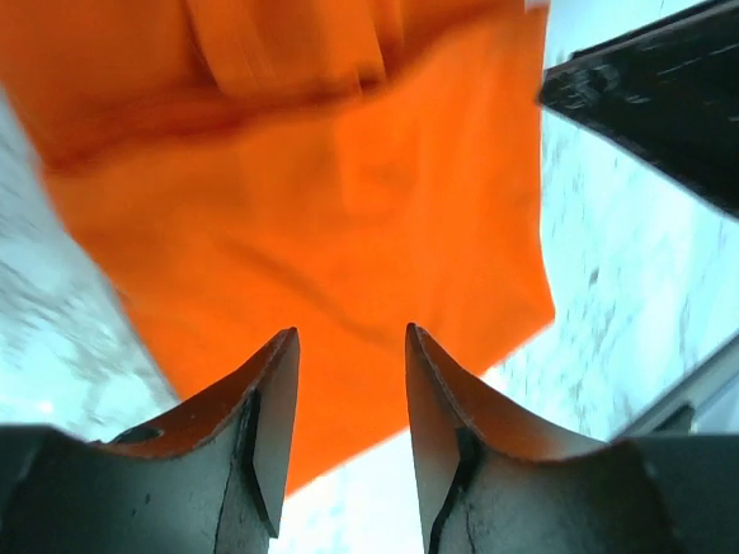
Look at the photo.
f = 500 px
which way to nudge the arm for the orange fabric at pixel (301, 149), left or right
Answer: Left, judging by the image.
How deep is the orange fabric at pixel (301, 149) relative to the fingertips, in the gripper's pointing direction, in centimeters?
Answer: 6.5 centimeters ahead.
